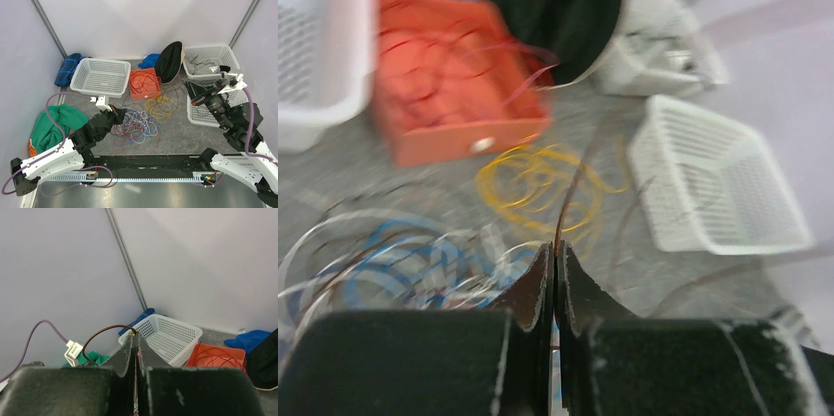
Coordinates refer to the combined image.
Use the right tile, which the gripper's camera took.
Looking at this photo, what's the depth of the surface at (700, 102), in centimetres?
Maybe 82.3 cm.

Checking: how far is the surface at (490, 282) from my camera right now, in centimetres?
Estimated at 36.1 cm.

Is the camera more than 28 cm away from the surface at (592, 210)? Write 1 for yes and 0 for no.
1

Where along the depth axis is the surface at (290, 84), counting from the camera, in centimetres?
Around 33.5 cm.

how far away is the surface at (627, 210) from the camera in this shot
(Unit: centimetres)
Roughly 53.6 cm.

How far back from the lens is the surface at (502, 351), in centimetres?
Approximately 3.5 cm.

